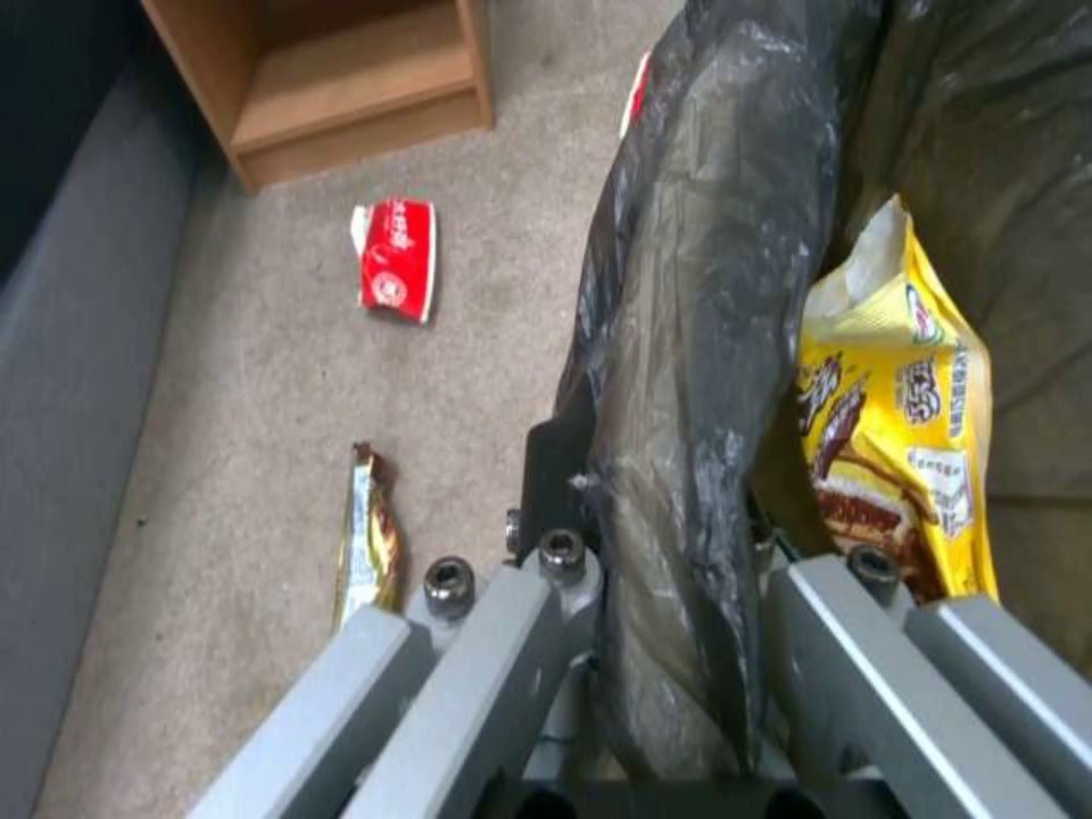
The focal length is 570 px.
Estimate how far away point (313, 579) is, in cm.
58.1
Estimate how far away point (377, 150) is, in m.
0.889
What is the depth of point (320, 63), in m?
0.918
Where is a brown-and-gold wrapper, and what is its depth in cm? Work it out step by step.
Position in the image: (371, 535)
Edges: (345, 536), (401, 539)
Span in the image = √((401 − 345)² + (539 − 536)²) = 56 px
True span ≈ 5.7 cm
Depth = focal length × true span / span in the image = 570 × 5.7 / 56 = 58.0 cm
